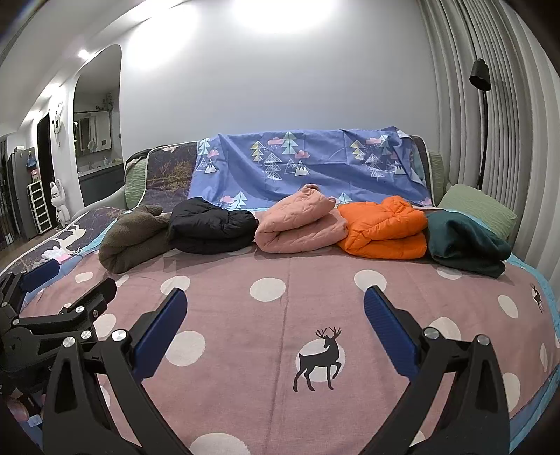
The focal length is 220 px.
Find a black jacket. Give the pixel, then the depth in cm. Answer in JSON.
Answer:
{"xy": [210, 223], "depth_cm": 51.7}

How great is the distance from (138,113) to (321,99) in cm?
156.8

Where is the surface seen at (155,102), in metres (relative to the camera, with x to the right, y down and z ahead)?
(-1.035, -1.091, 1.402)

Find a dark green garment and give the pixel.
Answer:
(466, 242)

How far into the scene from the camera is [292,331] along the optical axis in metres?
0.307

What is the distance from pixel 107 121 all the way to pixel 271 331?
4.558m

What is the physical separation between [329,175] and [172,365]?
1145 millimetres

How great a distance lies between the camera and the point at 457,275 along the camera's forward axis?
334mm

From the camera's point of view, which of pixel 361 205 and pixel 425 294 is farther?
pixel 361 205

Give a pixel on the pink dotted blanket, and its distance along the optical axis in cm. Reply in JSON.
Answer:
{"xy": [280, 287], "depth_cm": 41.0}

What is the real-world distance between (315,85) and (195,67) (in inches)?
37.67

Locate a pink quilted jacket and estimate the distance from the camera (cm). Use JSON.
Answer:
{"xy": [300, 223], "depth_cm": 51.7}

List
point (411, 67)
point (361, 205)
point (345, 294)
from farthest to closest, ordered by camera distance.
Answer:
point (411, 67) > point (361, 205) > point (345, 294)

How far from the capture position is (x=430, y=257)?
42.5cm

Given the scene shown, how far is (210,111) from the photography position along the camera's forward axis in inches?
54.03

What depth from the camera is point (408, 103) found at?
113.9 cm

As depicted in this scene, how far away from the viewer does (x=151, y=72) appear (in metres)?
1.302

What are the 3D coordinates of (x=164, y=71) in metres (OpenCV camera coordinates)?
(-0.955, -1.344, 1.294)

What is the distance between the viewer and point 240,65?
1225 mm

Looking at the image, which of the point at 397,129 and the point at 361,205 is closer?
the point at 361,205

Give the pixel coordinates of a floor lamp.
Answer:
[480,76]

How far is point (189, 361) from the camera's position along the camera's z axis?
0.835ft

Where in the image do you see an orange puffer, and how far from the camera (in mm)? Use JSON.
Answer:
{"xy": [384, 227], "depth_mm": 448}
